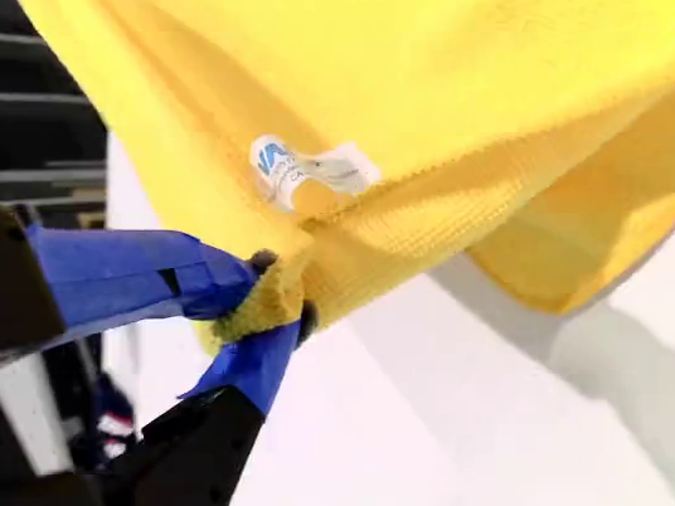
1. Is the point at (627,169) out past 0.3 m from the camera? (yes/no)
no
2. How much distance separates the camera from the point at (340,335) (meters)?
The picture puts the point at (340,335) at a depth of 0.316 m.
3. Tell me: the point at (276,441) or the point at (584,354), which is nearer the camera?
Between the point at (276,441) and the point at (584,354), the lens is nearest to the point at (584,354).
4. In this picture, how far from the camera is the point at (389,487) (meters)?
Looking through the camera, the point at (389,487) is about 0.284 m away.
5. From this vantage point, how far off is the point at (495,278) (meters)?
The distance between the lens and the point at (495,278) is 0.223 m.
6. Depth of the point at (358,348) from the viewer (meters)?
The camera sees the point at (358,348) at a depth of 0.303 m.
